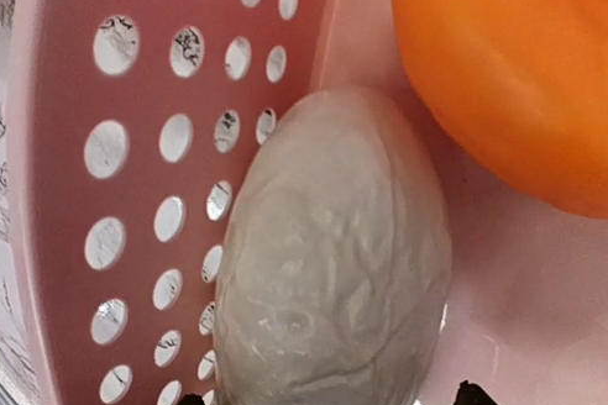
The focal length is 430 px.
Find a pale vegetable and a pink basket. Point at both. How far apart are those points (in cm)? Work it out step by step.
Pale vegetable: at (337, 264), depth ≈ 7.2 cm
Pink basket: at (162, 50), depth ≈ 5.9 cm
Gap in the image plane ≈ 4.3 cm
Depth gap = 7.2 − 5.9 = 1.3 cm
Distance = √(gap in the image plane² + depth gap²) = √(4.3² + 1.3²) = 4.5 cm
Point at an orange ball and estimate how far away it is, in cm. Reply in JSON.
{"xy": [562, 30], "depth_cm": 4.3}
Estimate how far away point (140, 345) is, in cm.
7.3
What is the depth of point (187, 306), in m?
0.085
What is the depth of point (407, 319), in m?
0.078
